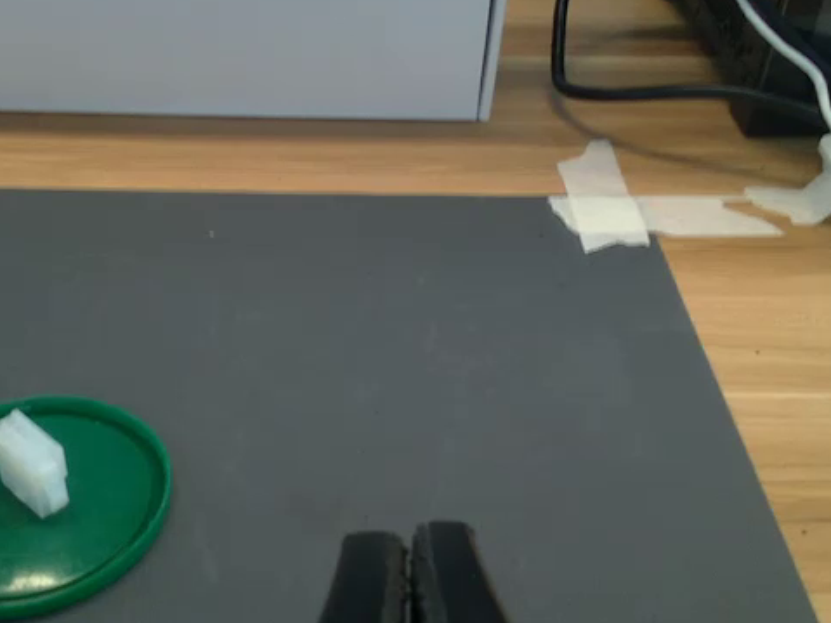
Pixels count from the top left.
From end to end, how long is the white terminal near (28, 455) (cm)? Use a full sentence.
The estimate for the length of the white terminal near (28, 455) is 3.3cm.

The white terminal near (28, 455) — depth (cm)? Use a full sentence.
Seen from the camera, the white terminal near (28, 455) lies at a depth of 32.1cm.

